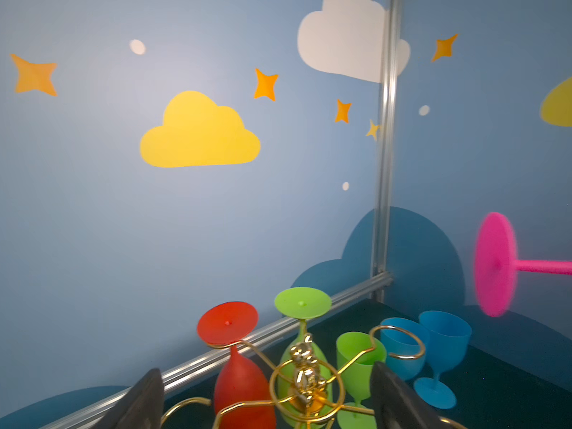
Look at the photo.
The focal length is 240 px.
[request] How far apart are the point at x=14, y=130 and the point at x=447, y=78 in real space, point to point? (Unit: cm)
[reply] 89.5 centimetres
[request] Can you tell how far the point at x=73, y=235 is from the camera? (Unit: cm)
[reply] 37.1 centimetres
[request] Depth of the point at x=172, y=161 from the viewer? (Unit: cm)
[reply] 45.5 centimetres
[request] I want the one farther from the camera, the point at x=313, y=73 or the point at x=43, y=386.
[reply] the point at x=313, y=73
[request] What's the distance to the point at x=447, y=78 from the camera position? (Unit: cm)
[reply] 68.9 centimetres
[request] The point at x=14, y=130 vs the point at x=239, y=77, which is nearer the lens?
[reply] the point at x=14, y=130
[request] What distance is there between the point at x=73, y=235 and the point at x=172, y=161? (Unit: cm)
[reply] 20.3 centimetres
